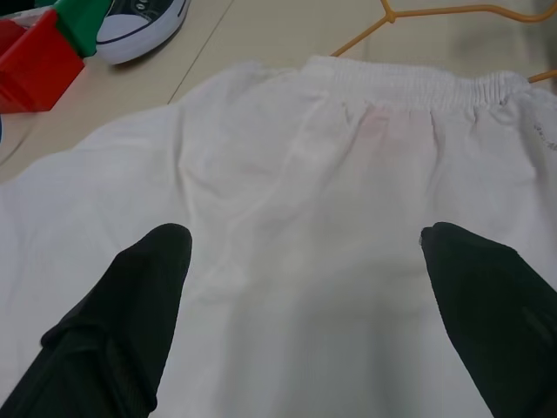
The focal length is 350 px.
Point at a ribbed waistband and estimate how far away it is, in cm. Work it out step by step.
Position in the image: (405, 86)
Endpoints: (312, 77), (511, 93)
Apparent size = √((511 − 312)² + (93 − 77)²) = 200 px
Real size ≈ 15.4 cm
Depth = focal length × real size ÷ apparent size = 350 × 15.4 ÷ 200 = 26.9 cm
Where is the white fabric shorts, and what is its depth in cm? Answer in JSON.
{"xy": [305, 178], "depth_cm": 24.4}
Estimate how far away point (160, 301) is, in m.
0.08
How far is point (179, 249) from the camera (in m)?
0.09
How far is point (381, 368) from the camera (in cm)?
17.0
